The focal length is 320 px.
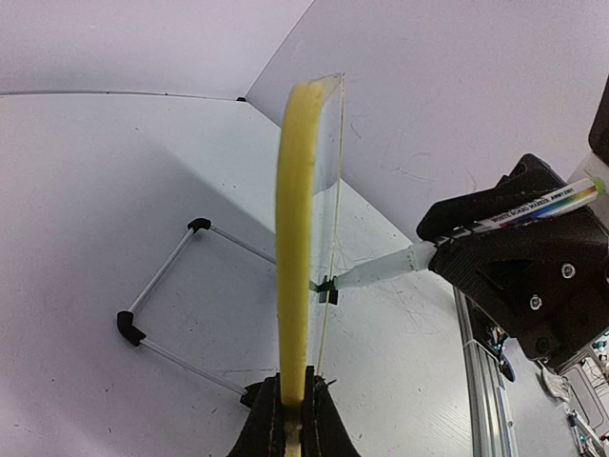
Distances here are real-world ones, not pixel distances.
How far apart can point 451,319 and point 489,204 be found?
531 mm

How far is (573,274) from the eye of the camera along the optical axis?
0.327ft

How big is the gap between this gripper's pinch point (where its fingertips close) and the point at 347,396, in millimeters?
209

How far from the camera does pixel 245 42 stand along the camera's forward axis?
0.651 metres

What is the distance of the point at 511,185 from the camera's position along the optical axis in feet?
0.400

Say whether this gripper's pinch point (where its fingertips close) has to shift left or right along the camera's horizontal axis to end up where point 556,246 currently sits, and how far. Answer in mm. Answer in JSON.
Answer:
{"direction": "right", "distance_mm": 96}

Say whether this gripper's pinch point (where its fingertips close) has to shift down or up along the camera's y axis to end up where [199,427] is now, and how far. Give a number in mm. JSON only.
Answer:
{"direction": "down", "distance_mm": 78}

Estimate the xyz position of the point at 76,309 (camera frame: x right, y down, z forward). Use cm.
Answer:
(-14.7, 5.8, 17.7)

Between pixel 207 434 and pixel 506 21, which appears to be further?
pixel 506 21

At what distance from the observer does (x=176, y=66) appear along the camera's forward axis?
54.4cm

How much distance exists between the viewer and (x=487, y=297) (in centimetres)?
11.2

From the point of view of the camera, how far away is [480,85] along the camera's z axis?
64.4 centimetres

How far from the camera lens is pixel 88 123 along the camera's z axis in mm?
334

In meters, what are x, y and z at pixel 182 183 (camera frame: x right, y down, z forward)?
(-0.136, -0.047, 0.368)

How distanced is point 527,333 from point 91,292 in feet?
0.868

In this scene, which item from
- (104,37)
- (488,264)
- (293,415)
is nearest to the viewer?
(293,415)

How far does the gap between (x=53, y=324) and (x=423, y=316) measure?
503 mm

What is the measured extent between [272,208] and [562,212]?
15.17 inches

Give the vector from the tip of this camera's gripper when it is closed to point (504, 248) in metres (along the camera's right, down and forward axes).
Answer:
(0.073, -0.043, 0.004)

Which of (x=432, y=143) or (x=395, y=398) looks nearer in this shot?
(x=395, y=398)

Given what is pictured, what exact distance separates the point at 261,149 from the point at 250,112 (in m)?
0.210

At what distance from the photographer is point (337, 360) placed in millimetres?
298

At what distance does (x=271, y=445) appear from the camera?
0.063 m

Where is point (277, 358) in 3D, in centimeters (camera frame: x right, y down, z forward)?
(-1.6, 11.4, 25.7)

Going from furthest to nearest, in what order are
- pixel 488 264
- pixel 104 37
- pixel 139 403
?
pixel 104 37
pixel 139 403
pixel 488 264

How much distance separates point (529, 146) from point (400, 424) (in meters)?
0.706
